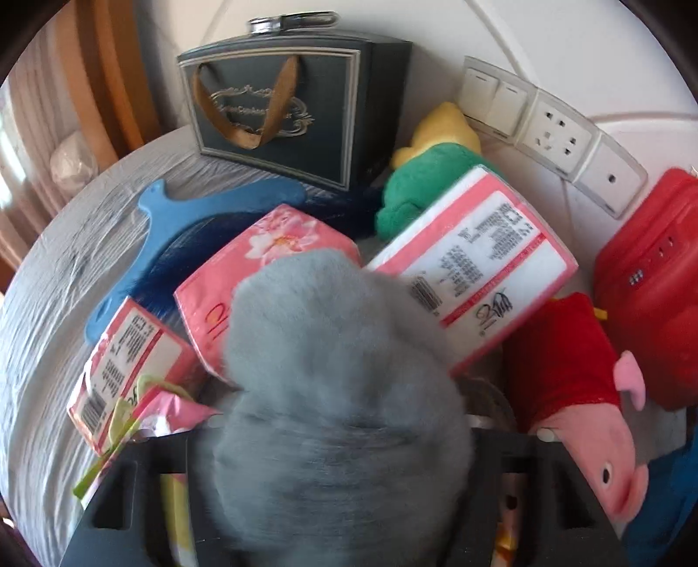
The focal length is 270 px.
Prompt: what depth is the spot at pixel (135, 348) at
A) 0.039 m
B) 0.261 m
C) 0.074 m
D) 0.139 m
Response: D

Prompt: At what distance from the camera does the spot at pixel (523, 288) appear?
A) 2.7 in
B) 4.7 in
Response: B

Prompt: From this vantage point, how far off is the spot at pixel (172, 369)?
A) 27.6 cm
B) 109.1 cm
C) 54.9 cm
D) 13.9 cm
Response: D

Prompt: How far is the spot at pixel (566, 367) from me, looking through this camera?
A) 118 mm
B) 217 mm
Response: A

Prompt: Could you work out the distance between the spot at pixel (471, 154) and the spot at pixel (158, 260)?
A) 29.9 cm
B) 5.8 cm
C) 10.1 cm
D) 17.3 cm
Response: A

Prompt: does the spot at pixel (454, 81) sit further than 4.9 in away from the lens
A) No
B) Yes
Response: B

